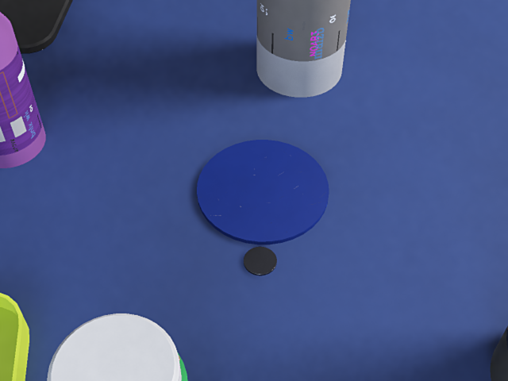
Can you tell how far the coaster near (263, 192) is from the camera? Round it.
Close to 22 inches.
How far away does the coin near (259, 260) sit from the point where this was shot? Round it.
I'd estimate 21 inches.
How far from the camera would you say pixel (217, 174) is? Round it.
23 inches, roughly.
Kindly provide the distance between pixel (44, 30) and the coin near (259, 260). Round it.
Straight line: 12 inches.
